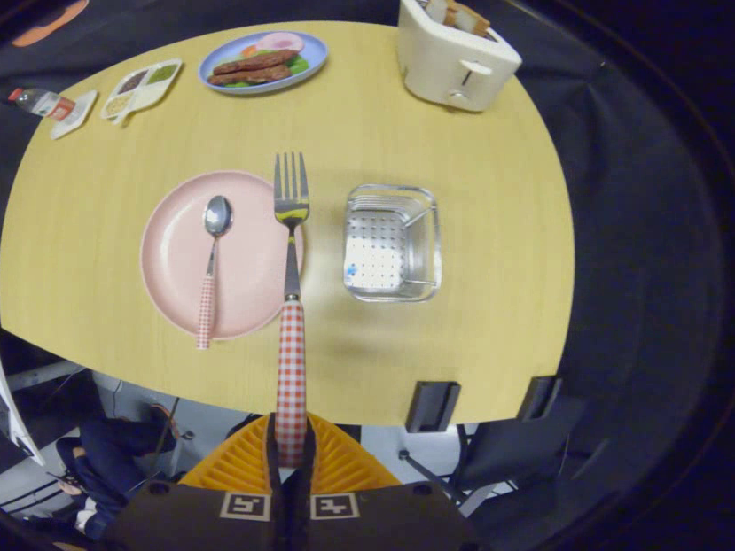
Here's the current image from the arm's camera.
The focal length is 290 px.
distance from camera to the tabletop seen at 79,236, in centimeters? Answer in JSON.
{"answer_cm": 26.4}
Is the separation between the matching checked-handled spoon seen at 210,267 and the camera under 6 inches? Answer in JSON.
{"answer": false}
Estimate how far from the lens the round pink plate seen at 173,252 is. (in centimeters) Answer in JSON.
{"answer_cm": 28.3}
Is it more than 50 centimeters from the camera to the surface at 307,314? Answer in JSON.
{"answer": false}
